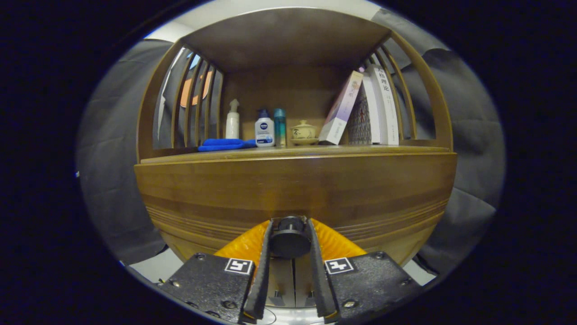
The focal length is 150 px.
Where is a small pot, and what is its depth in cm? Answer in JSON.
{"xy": [303, 131], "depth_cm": 40.0}
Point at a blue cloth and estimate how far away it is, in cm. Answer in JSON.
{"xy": [213, 145], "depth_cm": 34.3}
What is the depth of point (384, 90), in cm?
27.0
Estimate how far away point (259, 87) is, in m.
0.459
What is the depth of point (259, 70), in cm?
44.5
